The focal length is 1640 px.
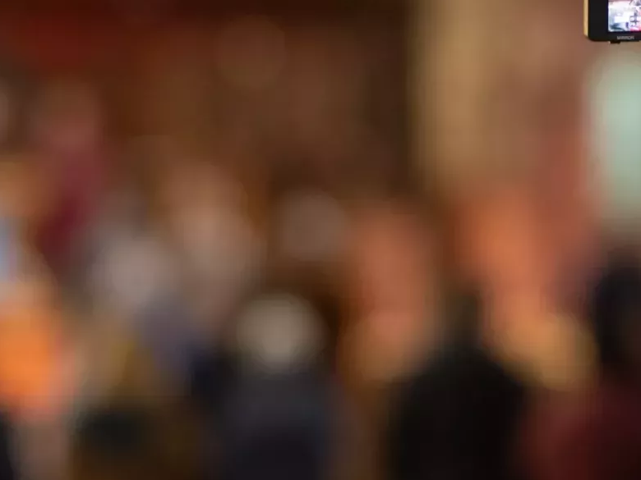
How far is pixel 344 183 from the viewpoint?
45.3 feet

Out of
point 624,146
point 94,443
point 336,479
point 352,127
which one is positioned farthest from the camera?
point 352,127

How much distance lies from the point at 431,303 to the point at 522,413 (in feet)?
3.26

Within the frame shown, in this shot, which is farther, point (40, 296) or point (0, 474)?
point (40, 296)

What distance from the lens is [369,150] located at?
14374 millimetres

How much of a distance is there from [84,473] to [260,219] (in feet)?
22.3

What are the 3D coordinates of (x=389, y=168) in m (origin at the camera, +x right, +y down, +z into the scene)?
(0.60, -0.62, 14.32)

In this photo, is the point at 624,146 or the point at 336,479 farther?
the point at 624,146

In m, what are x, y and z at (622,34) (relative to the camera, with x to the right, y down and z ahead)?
(0.33, -0.23, 1.78)

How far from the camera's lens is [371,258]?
1181 cm

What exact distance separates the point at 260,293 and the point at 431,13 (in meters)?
5.90

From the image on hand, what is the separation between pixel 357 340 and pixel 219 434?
3582 mm

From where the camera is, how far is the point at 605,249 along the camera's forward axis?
374 inches

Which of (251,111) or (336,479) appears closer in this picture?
(336,479)

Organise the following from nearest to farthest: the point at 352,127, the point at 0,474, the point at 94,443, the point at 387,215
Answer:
the point at 0,474 → the point at 94,443 → the point at 387,215 → the point at 352,127

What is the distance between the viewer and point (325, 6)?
14343mm

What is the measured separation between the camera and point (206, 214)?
482 inches

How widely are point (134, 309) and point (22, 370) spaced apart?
2.69m

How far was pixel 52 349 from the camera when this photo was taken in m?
11.6

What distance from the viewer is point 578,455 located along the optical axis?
5.98m

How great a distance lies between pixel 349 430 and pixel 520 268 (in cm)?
248

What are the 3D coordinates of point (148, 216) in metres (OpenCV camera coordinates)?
(-1.18, -0.17, 11.61)

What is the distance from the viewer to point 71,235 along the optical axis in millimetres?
12432
